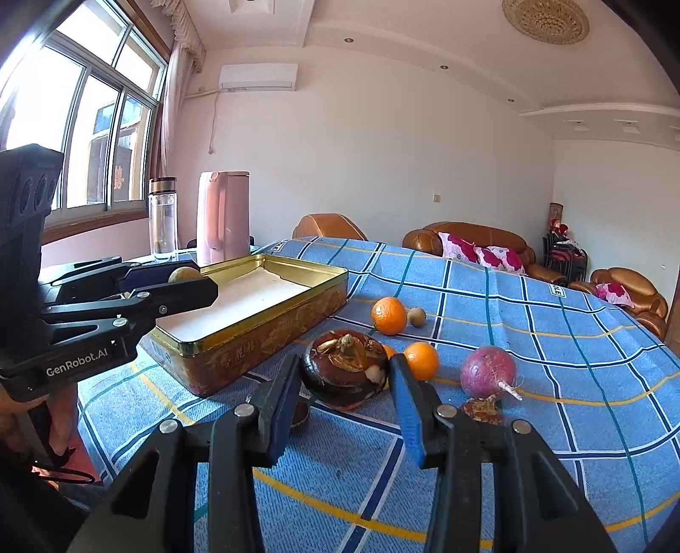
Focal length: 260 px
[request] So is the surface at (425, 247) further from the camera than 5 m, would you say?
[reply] no
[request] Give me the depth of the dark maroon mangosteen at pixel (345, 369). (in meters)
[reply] 0.11 m
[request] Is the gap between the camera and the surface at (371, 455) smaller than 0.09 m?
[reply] no
